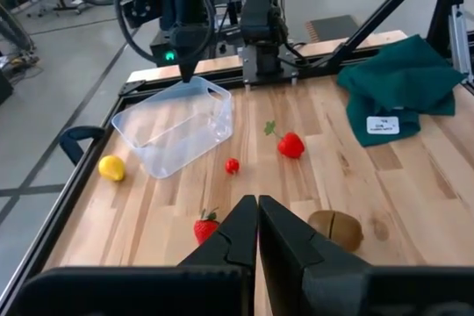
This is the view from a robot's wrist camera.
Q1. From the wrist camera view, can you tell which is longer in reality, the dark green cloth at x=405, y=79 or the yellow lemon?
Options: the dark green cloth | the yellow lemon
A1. the dark green cloth

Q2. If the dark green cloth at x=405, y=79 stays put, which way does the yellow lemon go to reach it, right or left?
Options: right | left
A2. right

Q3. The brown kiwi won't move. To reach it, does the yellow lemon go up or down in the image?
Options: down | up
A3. down

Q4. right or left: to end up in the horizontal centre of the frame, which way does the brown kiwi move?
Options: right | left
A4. left

